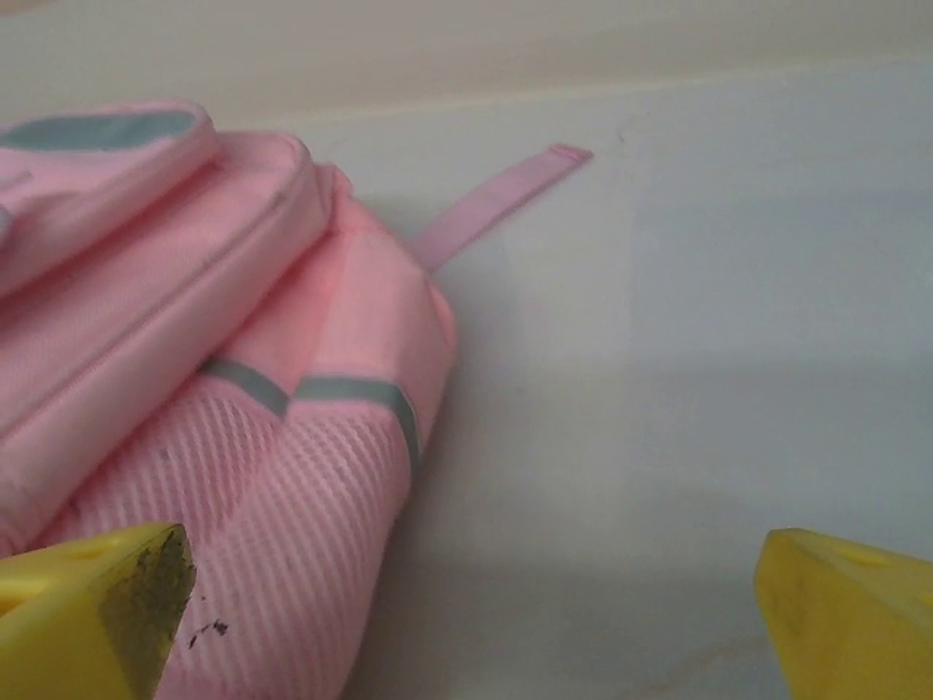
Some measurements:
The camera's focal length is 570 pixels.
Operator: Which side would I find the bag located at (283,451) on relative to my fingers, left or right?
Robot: left
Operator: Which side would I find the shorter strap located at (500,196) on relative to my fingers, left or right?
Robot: right
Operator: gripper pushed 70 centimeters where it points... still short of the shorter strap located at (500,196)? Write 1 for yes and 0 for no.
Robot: 0
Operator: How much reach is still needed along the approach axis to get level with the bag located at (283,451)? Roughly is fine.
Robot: 5 centimeters
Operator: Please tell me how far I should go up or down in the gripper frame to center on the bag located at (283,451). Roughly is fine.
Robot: down: 2 centimeters
